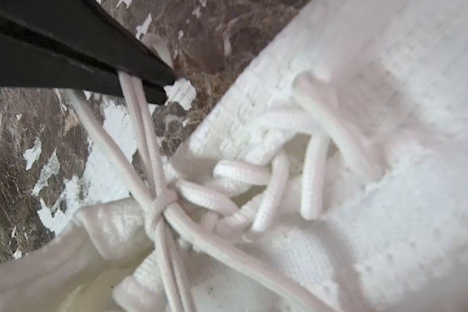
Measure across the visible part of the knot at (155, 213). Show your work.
True span ~ 1.3 cm
Edges: (145, 232), (169, 188)
Span in the image = sqrt((169 - 145)**2 + (232 - 188)**2) = 50 px
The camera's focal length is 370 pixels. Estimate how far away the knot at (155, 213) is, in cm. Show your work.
Depth = focal length * true span / span in the image = 370 * 1.3 / 50 = 9.6 cm
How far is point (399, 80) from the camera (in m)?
0.092
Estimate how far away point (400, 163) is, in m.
0.089
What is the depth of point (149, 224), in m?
0.104
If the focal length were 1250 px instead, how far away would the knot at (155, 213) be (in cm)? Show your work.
Depth = focal length * true span / span in the image = 1250 * 1.3 / 50 = 32.5 cm
